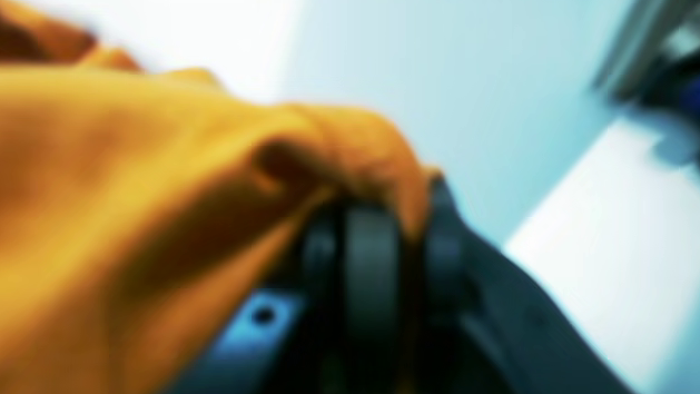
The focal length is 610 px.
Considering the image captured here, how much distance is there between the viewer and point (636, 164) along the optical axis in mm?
338

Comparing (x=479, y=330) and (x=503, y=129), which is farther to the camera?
(x=503, y=129)

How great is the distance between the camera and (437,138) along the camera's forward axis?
342 mm

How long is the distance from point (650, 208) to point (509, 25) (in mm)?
144

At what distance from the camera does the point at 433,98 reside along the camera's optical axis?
356 mm

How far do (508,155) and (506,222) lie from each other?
0.043 metres

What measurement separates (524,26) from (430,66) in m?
0.071

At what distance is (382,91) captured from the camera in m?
0.356

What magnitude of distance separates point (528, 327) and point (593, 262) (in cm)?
25.6

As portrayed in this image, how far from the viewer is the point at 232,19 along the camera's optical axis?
0.378 meters

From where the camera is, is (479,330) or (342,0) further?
(342,0)

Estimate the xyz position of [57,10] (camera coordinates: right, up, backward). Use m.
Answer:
(-0.166, 0.105, -0.375)

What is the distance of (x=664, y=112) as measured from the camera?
0.357 m

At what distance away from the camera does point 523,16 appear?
390 millimetres

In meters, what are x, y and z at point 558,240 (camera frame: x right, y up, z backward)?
(0.110, -0.023, -0.313)

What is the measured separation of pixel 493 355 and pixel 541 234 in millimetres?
256

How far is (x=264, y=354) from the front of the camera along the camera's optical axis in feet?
0.247

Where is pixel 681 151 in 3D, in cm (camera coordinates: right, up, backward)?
(19.2, 2.6, -34.3)

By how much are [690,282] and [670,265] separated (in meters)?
0.013

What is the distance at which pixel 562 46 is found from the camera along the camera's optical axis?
0.380 m
